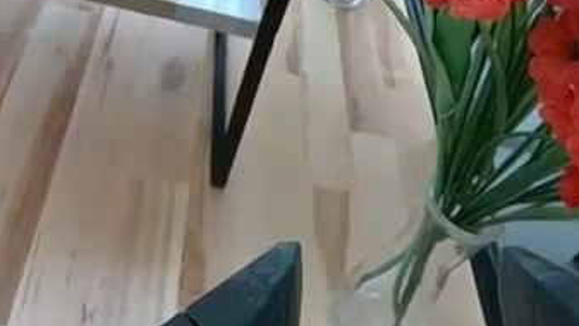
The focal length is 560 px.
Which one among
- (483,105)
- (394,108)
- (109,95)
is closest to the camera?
(483,105)

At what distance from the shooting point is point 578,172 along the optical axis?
0.514 feet

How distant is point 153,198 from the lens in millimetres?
394

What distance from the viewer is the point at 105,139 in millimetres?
414

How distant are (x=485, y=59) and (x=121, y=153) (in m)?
0.28

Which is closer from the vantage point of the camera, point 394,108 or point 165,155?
point 165,155

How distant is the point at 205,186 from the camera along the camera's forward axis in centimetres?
41.3

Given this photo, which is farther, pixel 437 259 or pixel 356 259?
pixel 356 259

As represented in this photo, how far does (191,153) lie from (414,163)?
0.642ft

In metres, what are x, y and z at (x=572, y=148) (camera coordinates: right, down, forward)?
(0.080, -0.004, 0.149)

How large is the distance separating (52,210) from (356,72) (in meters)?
0.31

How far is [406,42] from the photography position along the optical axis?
617 mm

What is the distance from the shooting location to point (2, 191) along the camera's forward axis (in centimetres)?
36.7

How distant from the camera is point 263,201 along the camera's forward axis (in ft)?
1.37

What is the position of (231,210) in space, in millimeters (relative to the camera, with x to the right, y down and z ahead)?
(-40, 34, 406)

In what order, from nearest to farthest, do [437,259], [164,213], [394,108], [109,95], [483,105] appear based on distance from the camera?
1. [483,105]
2. [437,259]
3. [164,213]
4. [109,95]
5. [394,108]

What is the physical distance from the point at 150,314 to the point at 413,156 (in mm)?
268

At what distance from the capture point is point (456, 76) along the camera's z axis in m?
0.22

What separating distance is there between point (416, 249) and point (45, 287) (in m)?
0.21

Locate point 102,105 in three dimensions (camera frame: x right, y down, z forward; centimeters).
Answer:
(-13.7, -4.2, 43.3)

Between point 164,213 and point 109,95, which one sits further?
point 109,95

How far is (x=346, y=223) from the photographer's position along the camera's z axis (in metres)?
0.43

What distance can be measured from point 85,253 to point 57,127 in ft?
0.33
